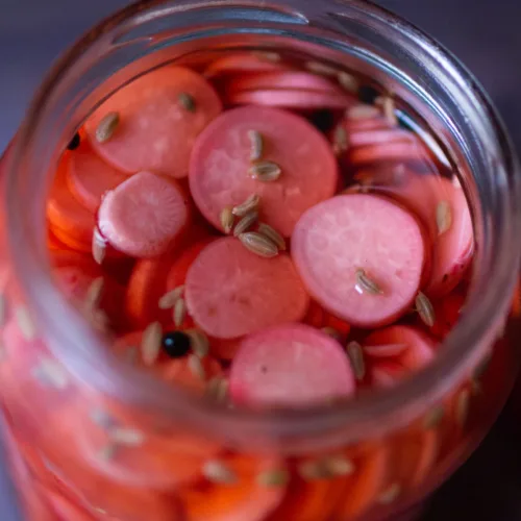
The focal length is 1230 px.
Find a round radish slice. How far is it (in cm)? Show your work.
Location: (278, 149)
Endpoints: (191, 164), (337, 169)
Size in pixels = sqrt((337 - 191)**2 + (169 - 164)**2) = 146 px
True size ~ 2.5 cm
Depth = focal length * true size / size in pixels = 1230 * 2.5 / 146 = 21.1 cm
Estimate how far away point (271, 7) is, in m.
0.217
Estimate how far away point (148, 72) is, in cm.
21.9
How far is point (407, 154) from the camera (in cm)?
21.9
